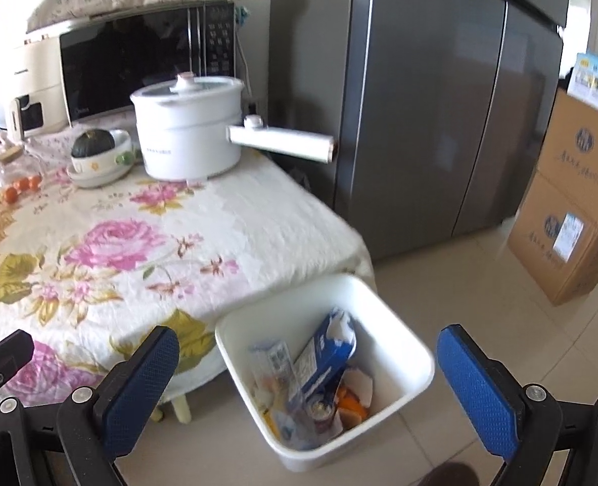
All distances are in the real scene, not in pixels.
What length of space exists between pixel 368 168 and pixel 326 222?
0.207m

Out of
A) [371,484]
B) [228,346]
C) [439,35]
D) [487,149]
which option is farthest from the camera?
[487,149]

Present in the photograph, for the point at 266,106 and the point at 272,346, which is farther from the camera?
the point at 266,106

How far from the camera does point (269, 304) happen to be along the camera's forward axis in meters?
0.421

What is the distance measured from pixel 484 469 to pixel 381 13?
87.1 cm

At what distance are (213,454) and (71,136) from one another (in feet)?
2.668

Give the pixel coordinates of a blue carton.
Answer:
[325,356]

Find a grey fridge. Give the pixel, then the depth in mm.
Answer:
[433,60], 512 mm

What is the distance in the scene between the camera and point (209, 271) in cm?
38.7

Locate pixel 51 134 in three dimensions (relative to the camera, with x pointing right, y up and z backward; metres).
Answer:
(-0.672, 0.288, -0.604)

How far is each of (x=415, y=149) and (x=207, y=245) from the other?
1.594 feet

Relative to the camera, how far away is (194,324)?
34.5cm

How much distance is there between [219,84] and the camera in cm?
57.0

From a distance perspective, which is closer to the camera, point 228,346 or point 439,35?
point 228,346

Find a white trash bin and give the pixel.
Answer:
(413, 382)

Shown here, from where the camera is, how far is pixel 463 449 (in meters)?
0.446

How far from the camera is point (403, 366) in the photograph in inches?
15.27

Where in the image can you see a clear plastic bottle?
[274, 359]

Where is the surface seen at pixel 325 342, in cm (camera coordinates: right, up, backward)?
(4.0, -15.3, -45.9)

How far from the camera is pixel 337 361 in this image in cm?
42.6

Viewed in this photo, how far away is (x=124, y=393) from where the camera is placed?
0.071 m
